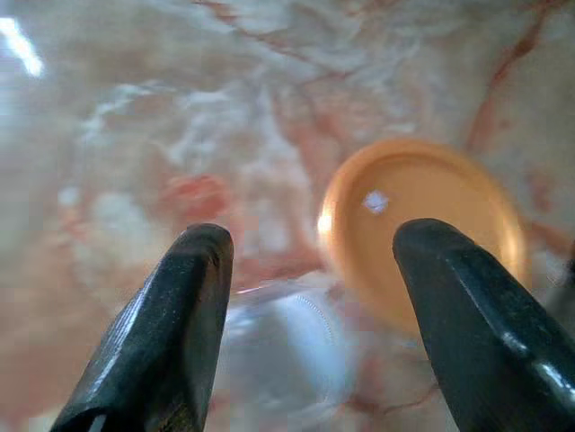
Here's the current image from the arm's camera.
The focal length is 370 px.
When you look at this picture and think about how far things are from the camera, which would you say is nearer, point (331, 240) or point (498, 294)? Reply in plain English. I'd say point (498, 294).
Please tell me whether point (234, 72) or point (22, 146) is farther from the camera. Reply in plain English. Probably point (234, 72).
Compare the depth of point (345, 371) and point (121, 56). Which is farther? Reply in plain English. Point (121, 56), it's more distant.
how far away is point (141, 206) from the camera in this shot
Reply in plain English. I'd say 0.247 meters.
